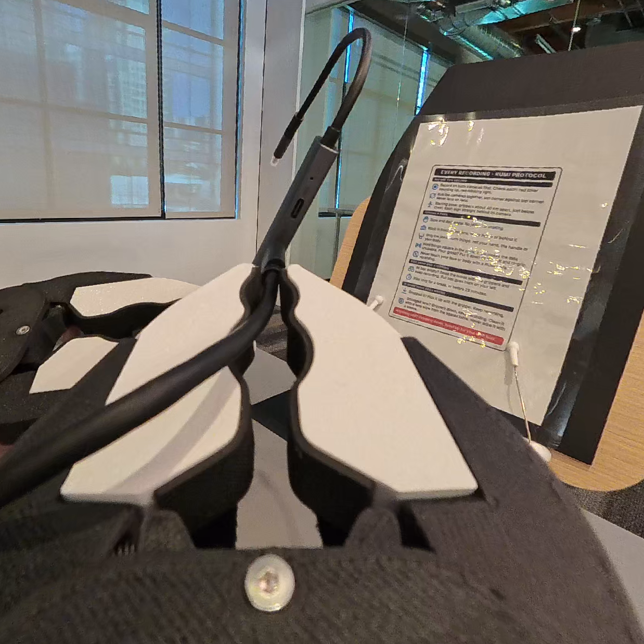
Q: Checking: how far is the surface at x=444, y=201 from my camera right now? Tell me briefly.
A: 469 mm or so.
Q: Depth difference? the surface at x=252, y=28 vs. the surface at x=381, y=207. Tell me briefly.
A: The surface at x=252, y=28 sits 2650 mm further back.
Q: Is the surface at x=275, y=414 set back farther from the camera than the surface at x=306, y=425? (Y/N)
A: Y
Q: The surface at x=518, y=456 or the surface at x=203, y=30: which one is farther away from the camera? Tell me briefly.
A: The surface at x=203, y=30 is deeper.
